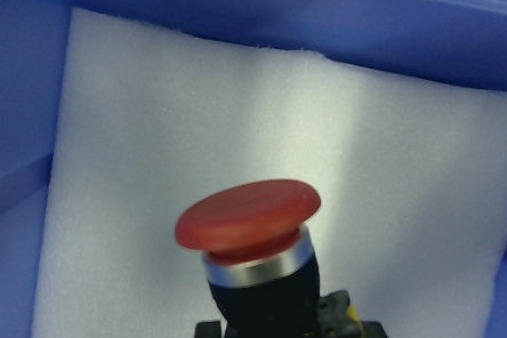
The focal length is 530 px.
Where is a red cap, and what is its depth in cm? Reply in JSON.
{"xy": [244, 223], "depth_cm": 13.6}
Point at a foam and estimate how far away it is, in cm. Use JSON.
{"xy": [174, 118], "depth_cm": 19.9}
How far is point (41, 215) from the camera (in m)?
0.201
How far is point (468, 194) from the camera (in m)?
0.206
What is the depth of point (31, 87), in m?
0.168
